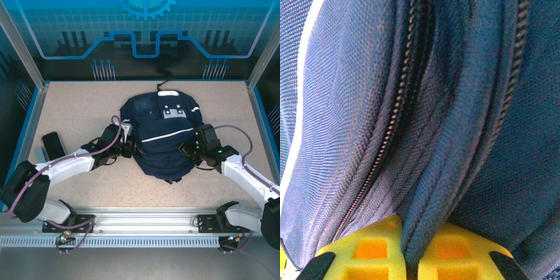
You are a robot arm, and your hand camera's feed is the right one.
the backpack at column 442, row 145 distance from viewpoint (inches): 2.5
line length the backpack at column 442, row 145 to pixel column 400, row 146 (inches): 0.8
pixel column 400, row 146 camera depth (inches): 3.1
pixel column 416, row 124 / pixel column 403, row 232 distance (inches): 1.3
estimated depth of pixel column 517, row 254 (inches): 3.1
